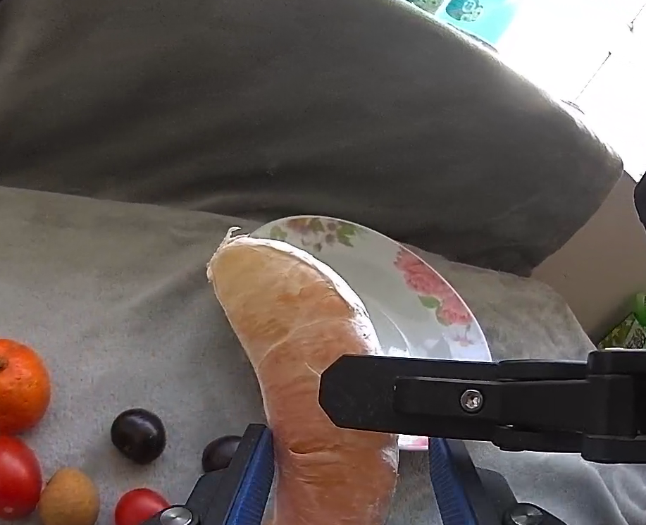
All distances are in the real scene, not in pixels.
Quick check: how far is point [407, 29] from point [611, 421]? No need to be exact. approx. 12 in
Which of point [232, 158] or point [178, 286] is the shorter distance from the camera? point [178, 286]
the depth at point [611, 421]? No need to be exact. approx. 2 in
